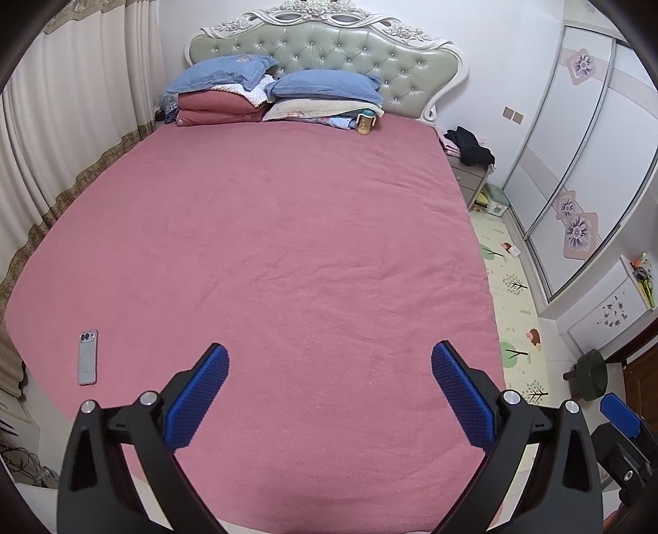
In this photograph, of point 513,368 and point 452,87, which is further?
point 452,87

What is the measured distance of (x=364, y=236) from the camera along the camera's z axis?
710mm

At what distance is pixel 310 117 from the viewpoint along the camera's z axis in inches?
48.22

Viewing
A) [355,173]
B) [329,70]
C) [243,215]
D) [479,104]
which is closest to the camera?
[243,215]

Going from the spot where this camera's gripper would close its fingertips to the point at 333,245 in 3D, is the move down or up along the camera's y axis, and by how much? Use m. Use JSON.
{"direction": "up", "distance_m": 0.114}

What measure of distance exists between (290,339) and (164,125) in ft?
5.732

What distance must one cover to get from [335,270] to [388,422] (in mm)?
373

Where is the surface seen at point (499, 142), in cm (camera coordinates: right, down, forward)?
(138.3, -107.4, 149.7)

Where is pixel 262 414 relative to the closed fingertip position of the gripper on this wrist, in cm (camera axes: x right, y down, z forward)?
(-12.3, 22.5, 27.5)

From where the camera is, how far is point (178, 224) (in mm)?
678

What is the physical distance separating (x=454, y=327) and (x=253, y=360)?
1.546 feet

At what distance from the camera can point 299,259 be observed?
2.091ft

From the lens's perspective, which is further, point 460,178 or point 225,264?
point 460,178

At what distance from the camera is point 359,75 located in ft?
3.823

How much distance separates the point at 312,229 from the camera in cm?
70.9

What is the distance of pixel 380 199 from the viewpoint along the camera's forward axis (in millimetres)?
834

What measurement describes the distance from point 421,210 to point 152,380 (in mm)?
925

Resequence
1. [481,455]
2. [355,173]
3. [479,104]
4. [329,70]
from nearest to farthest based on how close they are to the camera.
[481,455]
[355,173]
[329,70]
[479,104]

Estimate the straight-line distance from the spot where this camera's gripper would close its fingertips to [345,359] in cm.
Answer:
38.8

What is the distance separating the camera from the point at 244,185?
81.9cm

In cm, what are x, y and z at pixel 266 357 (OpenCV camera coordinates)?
(-12.5, 16.6, 47.8)

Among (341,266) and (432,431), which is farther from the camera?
(341,266)

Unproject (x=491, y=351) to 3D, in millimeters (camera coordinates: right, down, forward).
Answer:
(414, 197, 530)

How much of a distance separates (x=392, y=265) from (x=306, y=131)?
0.925 meters

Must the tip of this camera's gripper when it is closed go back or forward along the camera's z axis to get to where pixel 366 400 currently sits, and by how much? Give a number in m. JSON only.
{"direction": "forward", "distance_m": 0.312}

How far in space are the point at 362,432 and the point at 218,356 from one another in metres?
0.410

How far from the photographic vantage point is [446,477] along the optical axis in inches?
13.33
